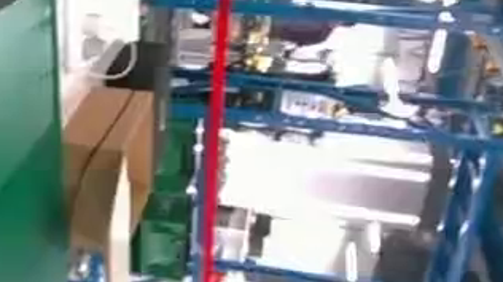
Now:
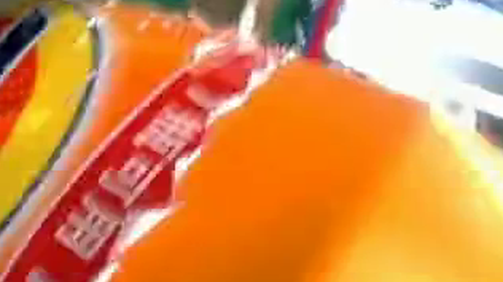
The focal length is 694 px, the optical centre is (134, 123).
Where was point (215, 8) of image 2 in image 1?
[93, 189]
